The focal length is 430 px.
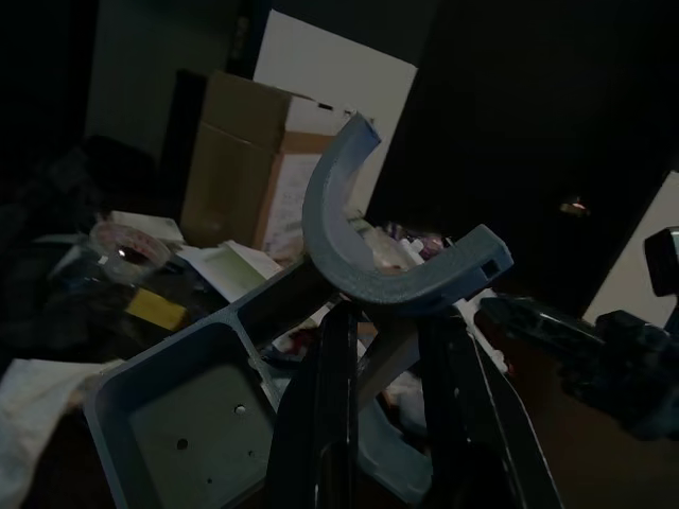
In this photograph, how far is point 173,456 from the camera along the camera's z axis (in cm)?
12.1

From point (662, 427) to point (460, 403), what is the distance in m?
0.27

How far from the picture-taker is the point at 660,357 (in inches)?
10.06

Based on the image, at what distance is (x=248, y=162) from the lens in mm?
487

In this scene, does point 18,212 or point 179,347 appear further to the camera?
point 18,212

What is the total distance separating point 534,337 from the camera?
0.978ft

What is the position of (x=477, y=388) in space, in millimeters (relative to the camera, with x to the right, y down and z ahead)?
(23, 24, 74)

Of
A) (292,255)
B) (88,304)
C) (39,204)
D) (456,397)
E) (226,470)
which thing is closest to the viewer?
(456,397)

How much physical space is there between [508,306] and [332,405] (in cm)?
26.0

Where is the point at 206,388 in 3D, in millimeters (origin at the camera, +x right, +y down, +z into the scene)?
(-42, 42, 131)

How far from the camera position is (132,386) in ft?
0.41

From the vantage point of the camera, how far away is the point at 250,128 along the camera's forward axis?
481 mm

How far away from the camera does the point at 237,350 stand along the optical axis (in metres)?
0.13

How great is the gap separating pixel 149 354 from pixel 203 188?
0.42 meters

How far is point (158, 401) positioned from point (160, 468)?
0.062ft

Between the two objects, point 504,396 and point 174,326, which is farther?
point 174,326

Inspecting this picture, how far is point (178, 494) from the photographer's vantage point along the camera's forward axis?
4.61 inches

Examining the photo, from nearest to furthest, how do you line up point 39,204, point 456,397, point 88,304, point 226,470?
point 456,397 → point 226,470 → point 88,304 → point 39,204

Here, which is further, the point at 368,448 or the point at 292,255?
the point at 292,255

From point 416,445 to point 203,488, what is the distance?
26.3 cm

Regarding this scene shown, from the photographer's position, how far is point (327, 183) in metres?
0.12

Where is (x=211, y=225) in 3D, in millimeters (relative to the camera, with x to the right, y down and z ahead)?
(-160, -30, 521)

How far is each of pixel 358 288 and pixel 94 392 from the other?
0.276ft
